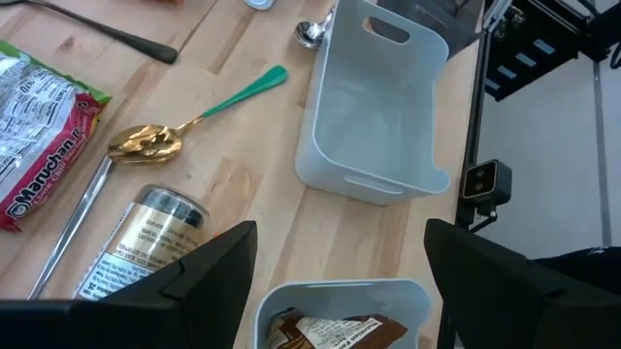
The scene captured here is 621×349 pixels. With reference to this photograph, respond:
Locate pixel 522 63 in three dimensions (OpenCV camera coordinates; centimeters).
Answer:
(43.9, -23.9, 65.1)

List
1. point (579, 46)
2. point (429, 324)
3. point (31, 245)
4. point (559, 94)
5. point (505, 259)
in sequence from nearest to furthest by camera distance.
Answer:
1. point (505, 259)
2. point (31, 245)
3. point (429, 324)
4. point (579, 46)
5. point (559, 94)

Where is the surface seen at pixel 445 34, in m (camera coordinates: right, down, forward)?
(0.166, -0.179, 0.390)

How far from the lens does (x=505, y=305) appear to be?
2.70 inches

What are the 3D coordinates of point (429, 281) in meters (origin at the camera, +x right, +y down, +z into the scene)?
(0.126, 0.113, 0.339)

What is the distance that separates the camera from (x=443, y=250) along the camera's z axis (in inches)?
3.67

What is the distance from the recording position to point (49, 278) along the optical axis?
0.758 feet

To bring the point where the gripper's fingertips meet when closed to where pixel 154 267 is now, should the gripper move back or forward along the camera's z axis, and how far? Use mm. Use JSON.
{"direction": "forward", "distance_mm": 101}

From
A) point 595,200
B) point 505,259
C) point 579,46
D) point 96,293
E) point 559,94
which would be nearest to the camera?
point 505,259

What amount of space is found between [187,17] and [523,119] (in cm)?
201.8

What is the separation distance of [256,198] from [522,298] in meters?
0.259

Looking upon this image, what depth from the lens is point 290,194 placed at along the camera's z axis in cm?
31.7

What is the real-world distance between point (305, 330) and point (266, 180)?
0.145 m

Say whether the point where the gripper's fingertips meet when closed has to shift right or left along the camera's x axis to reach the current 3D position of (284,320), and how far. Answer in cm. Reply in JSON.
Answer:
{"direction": "left", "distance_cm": 3.2}

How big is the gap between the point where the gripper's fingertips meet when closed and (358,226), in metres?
0.226

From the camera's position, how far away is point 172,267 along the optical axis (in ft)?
0.235

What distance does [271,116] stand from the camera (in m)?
0.336

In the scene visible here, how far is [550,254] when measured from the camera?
61.23 inches

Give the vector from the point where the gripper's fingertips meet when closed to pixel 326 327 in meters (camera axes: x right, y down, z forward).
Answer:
(-0.001, 0.084, 0.107)

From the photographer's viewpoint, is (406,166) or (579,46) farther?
(579,46)

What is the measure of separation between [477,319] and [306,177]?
240 millimetres

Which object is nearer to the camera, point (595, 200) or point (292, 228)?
point (292, 228)

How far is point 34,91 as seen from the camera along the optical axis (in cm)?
23.6

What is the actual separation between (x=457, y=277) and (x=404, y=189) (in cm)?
19.7

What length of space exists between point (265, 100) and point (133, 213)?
0.588ft

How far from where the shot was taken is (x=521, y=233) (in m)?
1.537

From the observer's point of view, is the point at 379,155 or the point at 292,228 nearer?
the point at 292,228
